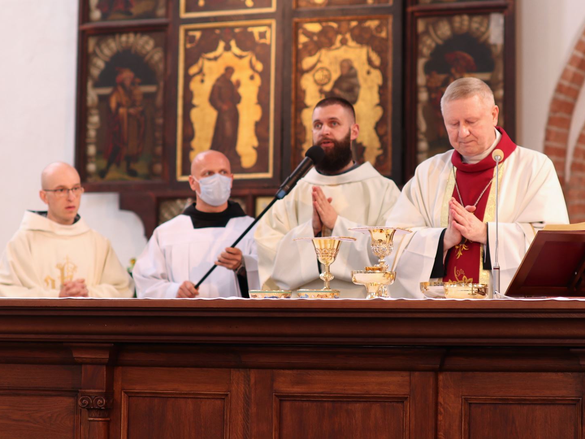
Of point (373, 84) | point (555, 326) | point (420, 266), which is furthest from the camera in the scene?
point (373, 84)

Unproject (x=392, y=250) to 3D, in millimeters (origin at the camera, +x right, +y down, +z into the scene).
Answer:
(448, 139, 7545)

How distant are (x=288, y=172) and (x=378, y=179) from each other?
3762 millimetres

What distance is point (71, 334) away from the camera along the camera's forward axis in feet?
19.0

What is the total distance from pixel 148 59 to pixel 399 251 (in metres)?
7.35

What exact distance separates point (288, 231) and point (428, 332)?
4301 millimetres

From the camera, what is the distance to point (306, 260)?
29.0 ft

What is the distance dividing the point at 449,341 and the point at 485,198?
2752 millimetres

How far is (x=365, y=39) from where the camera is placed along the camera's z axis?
13.5 m

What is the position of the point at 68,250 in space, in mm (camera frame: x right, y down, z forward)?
(-1441, 197, 10852)

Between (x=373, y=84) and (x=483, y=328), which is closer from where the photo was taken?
(x=483, y=328)

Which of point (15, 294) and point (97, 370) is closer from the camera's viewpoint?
point (97, 370)

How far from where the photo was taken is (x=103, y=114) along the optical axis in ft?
48.2

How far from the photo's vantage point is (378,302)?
17.1 feet

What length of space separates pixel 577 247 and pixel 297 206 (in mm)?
4278

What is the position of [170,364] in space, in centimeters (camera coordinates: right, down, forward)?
(-42, 50, 583)

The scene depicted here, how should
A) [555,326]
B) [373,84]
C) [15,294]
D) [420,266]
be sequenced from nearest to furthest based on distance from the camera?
[555,326]
[420,266]
[15,294]
[373,84]

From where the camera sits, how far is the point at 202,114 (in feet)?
46.3

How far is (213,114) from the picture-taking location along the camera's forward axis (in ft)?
46.1

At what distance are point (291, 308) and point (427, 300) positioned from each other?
44 cm

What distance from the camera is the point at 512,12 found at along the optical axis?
43.2ft

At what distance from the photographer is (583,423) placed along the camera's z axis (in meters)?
5.16

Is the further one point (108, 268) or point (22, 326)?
point (108, 268)
